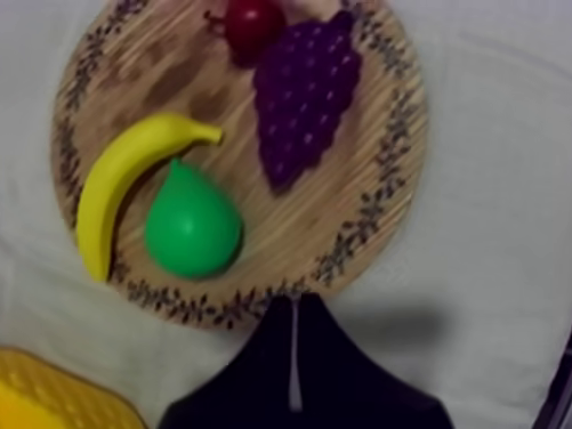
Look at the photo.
In the comparison between the spot at (568, 58) and the spot at (27, 203), the closer to the camera is the spot at (568, 58).
Along the camera's viewing axis, the spot at (170, 253) is 295 mm out.
The range from the camera to the spot at (288, 138) is 292 mm.
The spot at (359, 158) sits 324 mm from the camera.
The spot at (437, 26) has a depth from the camera of 317 mm.
The estimated depth of the spot at (465, 169) from the camera is 315 mm.
